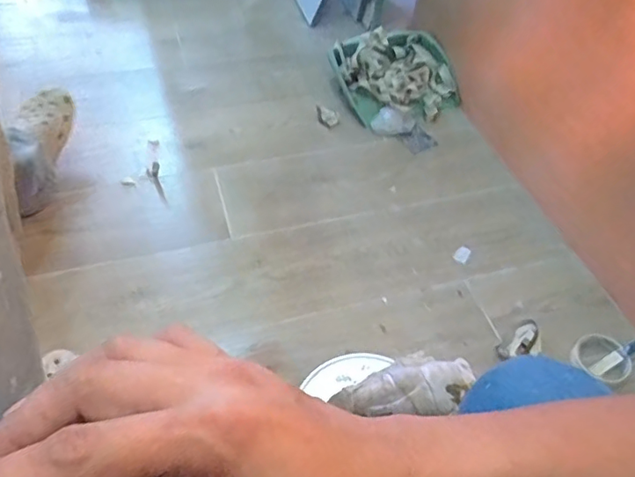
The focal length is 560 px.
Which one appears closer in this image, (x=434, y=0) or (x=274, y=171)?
(x=274, y=171)

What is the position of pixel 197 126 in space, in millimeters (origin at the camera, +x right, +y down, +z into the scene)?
(-272, -254, 1276)

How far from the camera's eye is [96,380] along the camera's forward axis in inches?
8.08

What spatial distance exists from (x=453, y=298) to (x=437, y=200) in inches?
8.98

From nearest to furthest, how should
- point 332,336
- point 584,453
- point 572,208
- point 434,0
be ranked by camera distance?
1. point 584,453
2. point 332,336
3. point 572,208
4. point 434,0

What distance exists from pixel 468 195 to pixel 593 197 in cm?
23.5

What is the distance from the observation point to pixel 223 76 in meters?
1.420

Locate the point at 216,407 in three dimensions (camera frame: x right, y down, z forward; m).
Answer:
(-0.035, 0.058, 0.195)

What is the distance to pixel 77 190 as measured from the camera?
111.9cm

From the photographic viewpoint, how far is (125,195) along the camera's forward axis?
113.4cm

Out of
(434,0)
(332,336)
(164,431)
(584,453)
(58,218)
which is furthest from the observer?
(434,0)

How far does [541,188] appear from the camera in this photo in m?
1.256

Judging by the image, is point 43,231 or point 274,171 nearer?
point 43,231

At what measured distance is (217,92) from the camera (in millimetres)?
1366

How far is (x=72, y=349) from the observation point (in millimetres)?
884

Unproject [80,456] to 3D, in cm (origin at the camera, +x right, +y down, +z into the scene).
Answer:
(-7.5, 6.9, 17.9)

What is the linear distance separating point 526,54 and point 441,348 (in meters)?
0.602

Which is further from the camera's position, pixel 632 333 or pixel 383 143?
pixel 383 143

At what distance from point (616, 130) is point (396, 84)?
0.484m

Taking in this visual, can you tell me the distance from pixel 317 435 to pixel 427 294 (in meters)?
0.814

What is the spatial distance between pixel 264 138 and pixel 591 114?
0.652 metres

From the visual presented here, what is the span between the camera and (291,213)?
1113 mm

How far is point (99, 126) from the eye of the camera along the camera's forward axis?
1.255m
